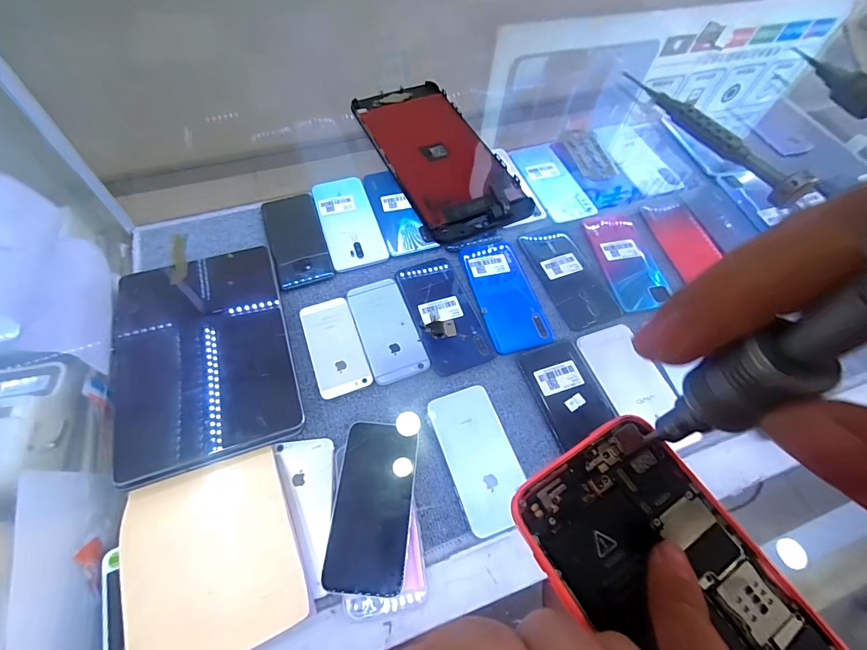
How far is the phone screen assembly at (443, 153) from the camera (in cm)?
21.2
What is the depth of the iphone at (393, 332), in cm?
46.7
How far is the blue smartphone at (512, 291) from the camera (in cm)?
49.9
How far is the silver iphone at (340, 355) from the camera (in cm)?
45.4
